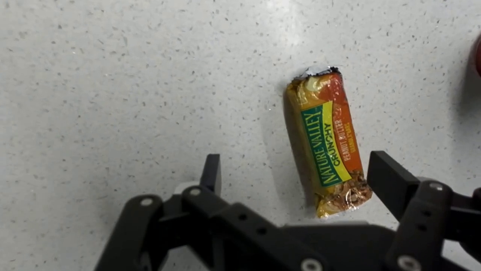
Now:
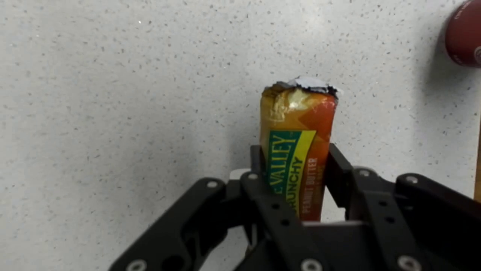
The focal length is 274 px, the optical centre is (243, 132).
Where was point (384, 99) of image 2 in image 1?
[424, 123]
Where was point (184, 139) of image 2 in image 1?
[233, 186]
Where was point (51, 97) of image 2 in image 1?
[91, 161]
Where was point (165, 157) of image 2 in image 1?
hidden
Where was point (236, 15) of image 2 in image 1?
[280, 59]
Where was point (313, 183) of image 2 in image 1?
moved
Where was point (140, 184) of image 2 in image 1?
hidden
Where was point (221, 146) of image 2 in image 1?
[270, 188]
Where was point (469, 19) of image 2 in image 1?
out of view
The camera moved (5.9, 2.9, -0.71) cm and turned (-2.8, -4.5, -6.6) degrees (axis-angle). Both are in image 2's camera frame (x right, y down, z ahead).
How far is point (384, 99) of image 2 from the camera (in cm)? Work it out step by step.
In image 1: (424, 123)
Lens distortion: small
With the camera's turn undone = (424, 123) rotated by (2.8, 4.5, 6.6) degrees = (457, 132)
Shift in x = 457 - 384 = 73 px
Pixels from centre = 457 - 243 = 214 px
Depth = (focal length * move right - pixels from centre * move ahead) / shift = (274 * 5.9 - 214 * (-0.71)) / 73 = (1616.6 - (-151.94)) / 73 = 1768.54 / 73 = 24.2 cm
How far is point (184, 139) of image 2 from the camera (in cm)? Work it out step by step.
In image 1: (233, 186)
Lens distortion: small
With the camera's turn undone = (233, 186) rotated by (2.8, 4.5, 6.6) degrees = (249, 172)
Shift in x = 249 - 184 = 65 px
Pixels from centre = 249 - 243 = 6 px
Depth = (focal length * move right - pixels from centre * move ahead) / shift = (274 * 5.9 - 6 * (-0.71)) / 65 = (1616.6 - (-4.26)) / 65 = 1620.86 / 65 = 24.9 cm
